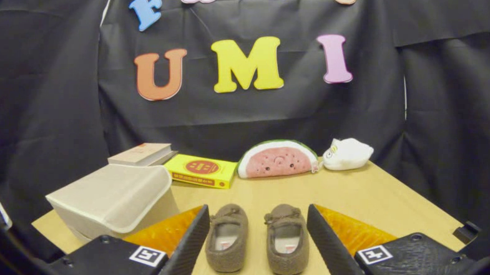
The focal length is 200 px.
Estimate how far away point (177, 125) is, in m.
1.01
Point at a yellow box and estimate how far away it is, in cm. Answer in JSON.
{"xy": [201, 171], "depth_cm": 67.9}
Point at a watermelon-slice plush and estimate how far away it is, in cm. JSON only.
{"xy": [277, 159], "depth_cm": 70.7}
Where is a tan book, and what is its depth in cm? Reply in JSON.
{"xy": [143, 154], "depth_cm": 68.7}
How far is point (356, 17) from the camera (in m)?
0.93
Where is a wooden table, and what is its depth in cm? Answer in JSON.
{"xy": [396, 195], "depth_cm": 46.2}
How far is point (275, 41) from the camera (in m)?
0.99
